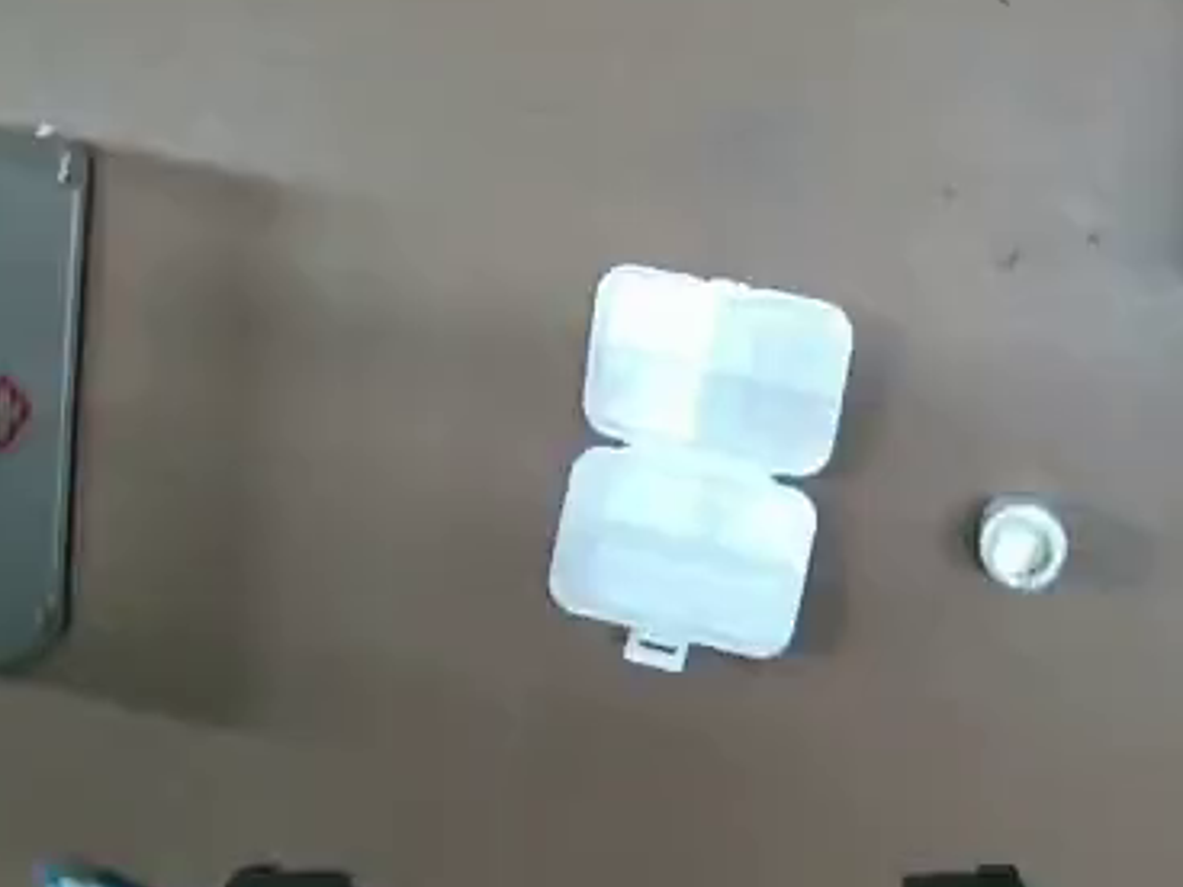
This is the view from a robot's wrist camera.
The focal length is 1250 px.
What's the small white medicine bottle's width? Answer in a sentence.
I'd say 3.5 centimeters.
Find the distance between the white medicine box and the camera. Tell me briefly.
Looks like 53.5 centimeters.
